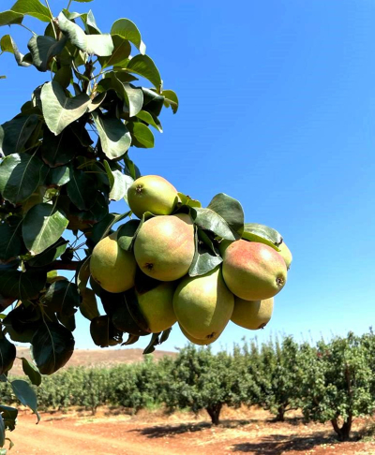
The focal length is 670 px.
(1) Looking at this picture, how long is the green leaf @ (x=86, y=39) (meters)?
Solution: 0.083m
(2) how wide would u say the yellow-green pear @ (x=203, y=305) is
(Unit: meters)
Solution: 0.074m
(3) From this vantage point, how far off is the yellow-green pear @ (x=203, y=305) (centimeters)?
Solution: 71.3cm
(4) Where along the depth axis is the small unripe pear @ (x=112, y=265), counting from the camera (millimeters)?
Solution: 758mm
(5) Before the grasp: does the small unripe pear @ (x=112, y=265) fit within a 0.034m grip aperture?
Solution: no
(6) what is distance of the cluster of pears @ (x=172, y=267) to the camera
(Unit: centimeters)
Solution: 72.9cm
